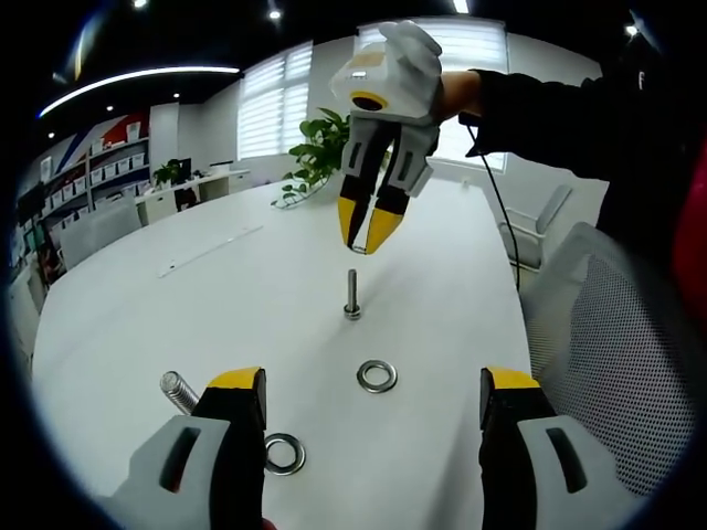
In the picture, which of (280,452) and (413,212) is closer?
(280,452)

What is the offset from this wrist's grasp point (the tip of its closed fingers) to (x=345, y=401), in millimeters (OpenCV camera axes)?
(-21, 51, 56)

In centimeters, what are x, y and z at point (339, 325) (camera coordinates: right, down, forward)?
(-2.9, 6.2, 25.7)

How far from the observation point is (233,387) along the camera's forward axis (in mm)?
78

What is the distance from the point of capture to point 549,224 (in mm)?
1040

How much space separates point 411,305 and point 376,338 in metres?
0.08

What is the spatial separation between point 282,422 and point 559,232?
126.3cm

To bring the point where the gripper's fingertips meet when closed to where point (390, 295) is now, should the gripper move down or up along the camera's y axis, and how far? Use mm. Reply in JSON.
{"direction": "up", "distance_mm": 24}

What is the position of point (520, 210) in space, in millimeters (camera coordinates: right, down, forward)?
(1412, -544, 1741)

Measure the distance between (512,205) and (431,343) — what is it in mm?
2095

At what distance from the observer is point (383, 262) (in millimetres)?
396

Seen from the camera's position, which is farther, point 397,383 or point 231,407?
point 397,383

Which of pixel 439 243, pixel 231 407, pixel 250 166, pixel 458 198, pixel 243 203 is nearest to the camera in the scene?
pixel 231 407

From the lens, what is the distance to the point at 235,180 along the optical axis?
2727 millimetres

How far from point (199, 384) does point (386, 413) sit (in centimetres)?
17.5

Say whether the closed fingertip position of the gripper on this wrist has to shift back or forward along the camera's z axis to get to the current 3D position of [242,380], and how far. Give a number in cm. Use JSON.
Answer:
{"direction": "back", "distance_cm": 3.0}

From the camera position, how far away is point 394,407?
0.17m

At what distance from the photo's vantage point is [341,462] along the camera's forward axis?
124mm

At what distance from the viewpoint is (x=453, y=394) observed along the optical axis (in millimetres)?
176

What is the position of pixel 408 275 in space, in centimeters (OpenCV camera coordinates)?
(6.6, 0.9, 36.1)

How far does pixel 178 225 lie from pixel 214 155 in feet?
14.80

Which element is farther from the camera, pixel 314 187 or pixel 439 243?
pixel 314 187

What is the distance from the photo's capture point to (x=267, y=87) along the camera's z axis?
8.514ft

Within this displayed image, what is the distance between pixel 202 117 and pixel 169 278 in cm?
575.8

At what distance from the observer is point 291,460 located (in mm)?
119

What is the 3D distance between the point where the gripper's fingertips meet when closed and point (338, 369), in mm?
97

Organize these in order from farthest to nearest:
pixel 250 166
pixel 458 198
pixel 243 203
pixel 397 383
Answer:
pixel 250 166 → pixel 458 198 → pixel 243 203 → pixel 397 383
